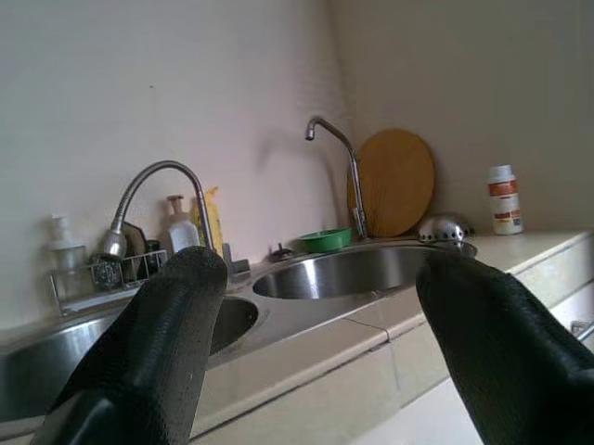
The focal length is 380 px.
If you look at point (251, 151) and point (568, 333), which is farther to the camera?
point (251, 151)

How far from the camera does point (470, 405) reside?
8.1 cm

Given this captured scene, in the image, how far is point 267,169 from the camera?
953mm

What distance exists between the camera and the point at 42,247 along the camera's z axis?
0.690 meters

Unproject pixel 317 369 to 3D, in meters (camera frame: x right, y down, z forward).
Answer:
(0.015, 0.127, 0.322)

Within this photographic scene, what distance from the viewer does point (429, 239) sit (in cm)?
82.2

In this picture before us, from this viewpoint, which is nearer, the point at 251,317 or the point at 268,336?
the point at 268,336

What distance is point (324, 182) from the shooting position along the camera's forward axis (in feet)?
3.443

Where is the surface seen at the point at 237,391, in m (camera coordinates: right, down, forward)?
(-0.050, 0.136, 0.301)

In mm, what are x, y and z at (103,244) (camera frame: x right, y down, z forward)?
(-278, 32, 531)

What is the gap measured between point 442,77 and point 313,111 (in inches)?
13.50

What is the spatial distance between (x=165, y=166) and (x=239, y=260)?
313 mm

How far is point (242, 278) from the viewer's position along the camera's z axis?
2.579 feet

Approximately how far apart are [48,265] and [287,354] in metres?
0.565

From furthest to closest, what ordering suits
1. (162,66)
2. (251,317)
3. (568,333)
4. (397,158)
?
1. (397,158)
2. (162,66)
3. (251,317)
4. (568,333)

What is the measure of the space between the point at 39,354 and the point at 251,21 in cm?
84.7

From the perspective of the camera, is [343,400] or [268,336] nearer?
[343,400]

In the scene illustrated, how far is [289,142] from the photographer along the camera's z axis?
990 millimetres

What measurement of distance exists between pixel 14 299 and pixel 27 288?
0.025m

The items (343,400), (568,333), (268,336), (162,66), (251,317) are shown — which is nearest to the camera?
(568,333)

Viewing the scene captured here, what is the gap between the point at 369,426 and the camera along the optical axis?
1.143 feet

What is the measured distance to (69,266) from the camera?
0.674 metres

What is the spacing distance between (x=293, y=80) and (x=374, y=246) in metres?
0.492
